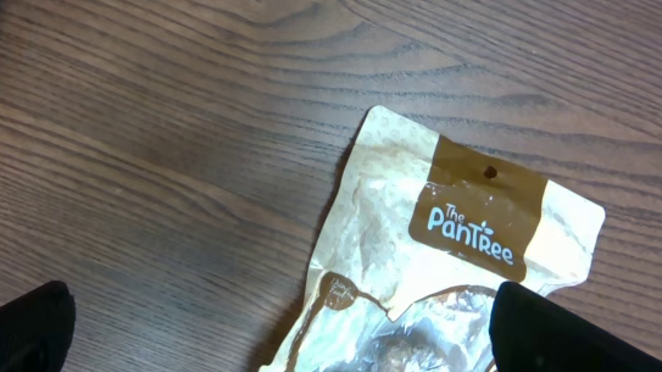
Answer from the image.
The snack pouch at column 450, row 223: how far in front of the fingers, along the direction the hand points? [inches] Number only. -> 4
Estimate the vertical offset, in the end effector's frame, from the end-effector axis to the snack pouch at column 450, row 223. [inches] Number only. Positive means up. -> -2
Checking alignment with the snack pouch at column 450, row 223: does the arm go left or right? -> right
